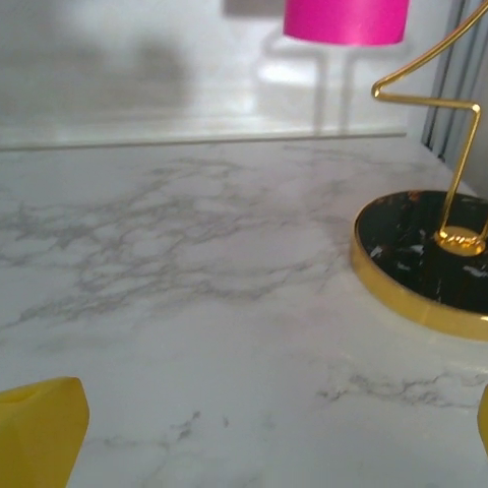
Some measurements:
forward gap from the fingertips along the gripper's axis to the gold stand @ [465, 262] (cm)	17.9
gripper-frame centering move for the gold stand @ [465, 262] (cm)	12.5 right, 5.3 down
